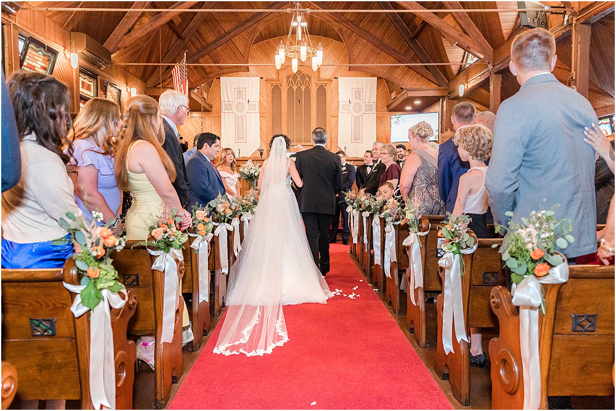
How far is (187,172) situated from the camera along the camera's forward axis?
4.45 m

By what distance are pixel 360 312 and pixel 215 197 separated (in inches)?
73.5

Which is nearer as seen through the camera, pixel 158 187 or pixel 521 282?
pixel 521 282

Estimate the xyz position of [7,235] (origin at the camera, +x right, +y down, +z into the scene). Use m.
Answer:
(-1.27, 0.13, 1.88)

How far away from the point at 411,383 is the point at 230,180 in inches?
169

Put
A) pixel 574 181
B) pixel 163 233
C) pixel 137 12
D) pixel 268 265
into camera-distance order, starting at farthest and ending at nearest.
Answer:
pixel 137 12 > pixel 268 265 > pixel 163 233 > pixel 574 181

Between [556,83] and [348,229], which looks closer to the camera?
[556,83]

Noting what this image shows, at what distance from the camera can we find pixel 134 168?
111 inches

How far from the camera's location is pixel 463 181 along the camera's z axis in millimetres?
3010

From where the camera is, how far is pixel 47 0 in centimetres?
689

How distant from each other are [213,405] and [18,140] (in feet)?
5.68

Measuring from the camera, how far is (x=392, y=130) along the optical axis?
14.8 metres

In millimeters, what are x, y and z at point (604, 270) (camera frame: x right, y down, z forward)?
(1146, 253, 1725)

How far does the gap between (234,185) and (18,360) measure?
493 cm

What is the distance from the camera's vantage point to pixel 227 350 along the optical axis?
330 cm

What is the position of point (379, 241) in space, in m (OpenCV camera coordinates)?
(0.83, 0.42, 5.21)

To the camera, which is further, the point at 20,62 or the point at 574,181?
the point at 20,62

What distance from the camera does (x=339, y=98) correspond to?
43.9ft

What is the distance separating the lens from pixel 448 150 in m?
3.77

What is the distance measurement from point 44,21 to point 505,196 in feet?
27.6

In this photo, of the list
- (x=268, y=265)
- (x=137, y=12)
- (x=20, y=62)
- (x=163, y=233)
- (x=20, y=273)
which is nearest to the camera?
(x=20, y=273)

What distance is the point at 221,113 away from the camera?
14.6 m

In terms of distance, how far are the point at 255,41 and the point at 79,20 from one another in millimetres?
7072
